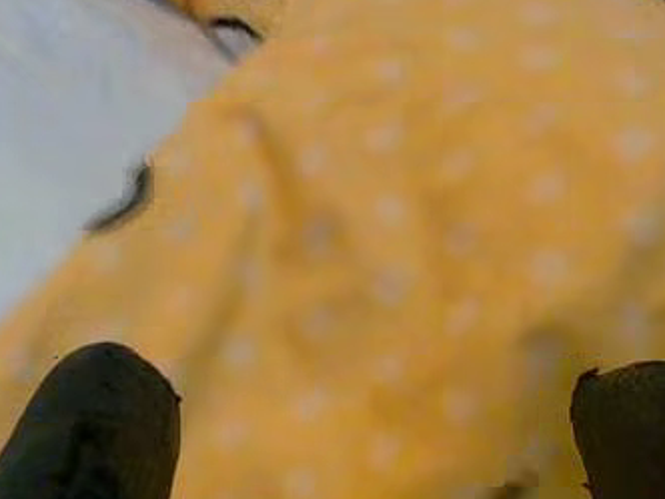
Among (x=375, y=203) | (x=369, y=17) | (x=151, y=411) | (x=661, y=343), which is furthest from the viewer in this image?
(x=369, y=17)

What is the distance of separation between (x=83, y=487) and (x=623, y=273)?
170 millimetres

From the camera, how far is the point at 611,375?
100mm

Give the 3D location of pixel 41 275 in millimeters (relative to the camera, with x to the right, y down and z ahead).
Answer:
(-107, 10, 298)

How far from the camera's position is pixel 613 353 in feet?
0.68

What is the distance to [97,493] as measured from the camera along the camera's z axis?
0.232 ft

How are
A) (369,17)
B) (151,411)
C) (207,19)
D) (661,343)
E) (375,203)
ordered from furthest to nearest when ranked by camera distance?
(207,19)
(369,17)
(375,203)
(661,343)
(151,411)

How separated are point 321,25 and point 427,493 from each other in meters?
0.18

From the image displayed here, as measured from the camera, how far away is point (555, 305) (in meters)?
0.21

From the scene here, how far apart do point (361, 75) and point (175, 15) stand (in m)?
0.22

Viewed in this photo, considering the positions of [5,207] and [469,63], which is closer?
[469,63]

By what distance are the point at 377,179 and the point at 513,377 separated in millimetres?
77

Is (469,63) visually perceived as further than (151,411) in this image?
Yes

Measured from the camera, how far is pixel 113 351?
0.10 m

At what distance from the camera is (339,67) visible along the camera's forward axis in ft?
0.93

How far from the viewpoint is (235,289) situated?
0.25 m

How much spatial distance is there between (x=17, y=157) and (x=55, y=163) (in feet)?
0.06

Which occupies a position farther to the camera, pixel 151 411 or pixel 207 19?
pixel 207 19

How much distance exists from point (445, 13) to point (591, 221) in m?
0.11

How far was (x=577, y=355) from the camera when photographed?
20.6 centimetres

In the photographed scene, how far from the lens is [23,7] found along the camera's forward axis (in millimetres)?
461

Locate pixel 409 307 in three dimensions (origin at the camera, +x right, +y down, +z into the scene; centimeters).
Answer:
(2.1, 1.7, 22.8)

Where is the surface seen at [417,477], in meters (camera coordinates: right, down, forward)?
(0.022, 0.059, 0.207)
